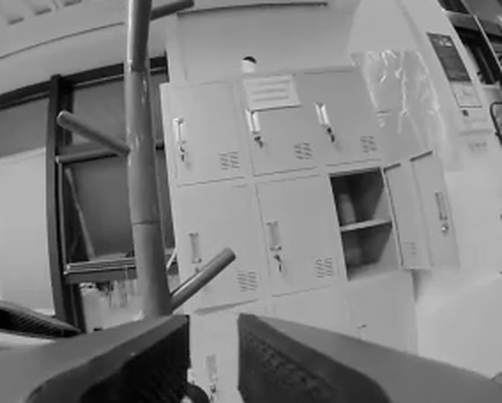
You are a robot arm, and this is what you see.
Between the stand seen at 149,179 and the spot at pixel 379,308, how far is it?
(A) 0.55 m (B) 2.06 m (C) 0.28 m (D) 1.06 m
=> D
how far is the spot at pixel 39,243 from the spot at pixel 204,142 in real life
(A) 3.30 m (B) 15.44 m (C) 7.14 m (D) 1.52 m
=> D
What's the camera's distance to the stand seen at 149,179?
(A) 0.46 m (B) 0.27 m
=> B
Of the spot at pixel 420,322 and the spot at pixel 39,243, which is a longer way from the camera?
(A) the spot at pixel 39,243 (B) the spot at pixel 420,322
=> A
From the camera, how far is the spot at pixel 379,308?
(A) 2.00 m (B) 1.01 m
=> B
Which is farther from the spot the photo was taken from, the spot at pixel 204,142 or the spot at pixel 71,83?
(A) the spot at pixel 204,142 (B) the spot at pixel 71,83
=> B
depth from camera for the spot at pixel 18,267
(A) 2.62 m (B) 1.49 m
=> B
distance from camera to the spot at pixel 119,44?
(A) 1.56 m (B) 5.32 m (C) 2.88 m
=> A
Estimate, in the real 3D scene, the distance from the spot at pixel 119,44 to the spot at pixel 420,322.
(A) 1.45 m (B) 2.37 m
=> B
